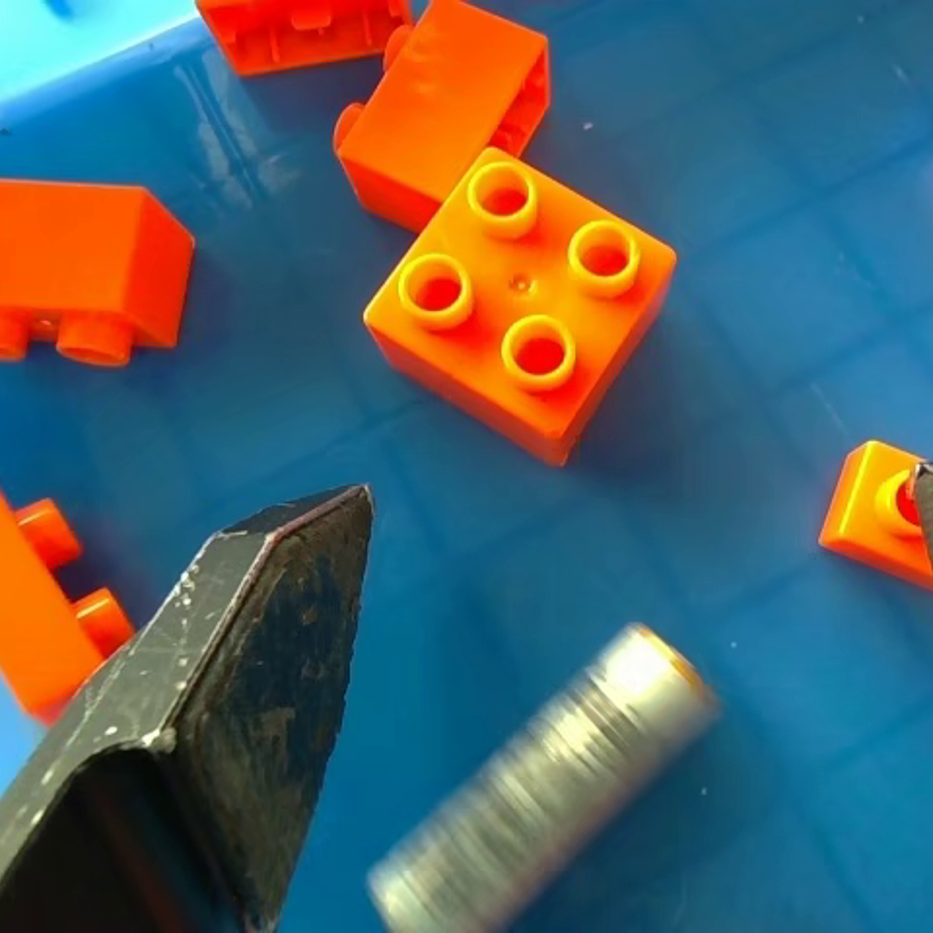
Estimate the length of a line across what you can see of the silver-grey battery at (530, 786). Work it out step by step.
Actual size: about 1.6 cm
Edge pixels: (497, 752), (585, 843)
Size in the image = sqrt((585 - 497)^2 + (843 - 752)^2) = 127 px
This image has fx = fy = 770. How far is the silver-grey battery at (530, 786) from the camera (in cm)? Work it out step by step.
Distance = focal length * actual size / size in the image = 770 * 1.6 / 127 = 9.7 cm
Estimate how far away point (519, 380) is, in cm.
9.7
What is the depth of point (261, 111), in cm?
13.1
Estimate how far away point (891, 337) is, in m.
0.121
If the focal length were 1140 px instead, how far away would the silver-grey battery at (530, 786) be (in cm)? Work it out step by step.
Distance = focal length * actual size / size in the image = 1140 * 1.6 / 127 = 14.4 cm
